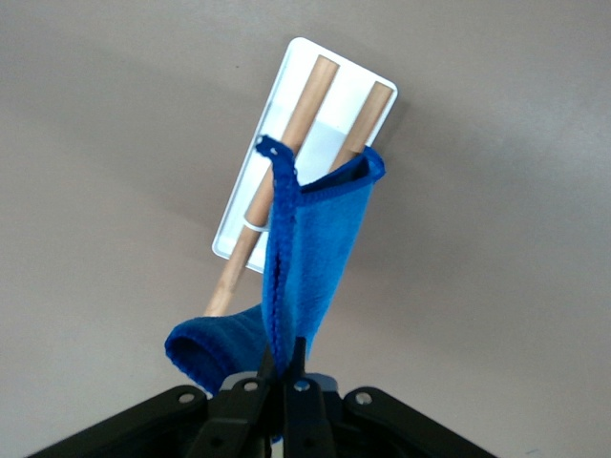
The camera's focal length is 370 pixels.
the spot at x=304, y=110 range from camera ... 0.228 meters
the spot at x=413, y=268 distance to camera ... 0.426 meters
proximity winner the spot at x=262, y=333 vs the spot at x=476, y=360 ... The spot at x=262, y=333
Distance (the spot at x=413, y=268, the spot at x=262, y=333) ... 0.241 meters
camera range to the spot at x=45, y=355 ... 0.512 meters
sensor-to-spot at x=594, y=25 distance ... 0.315 meters
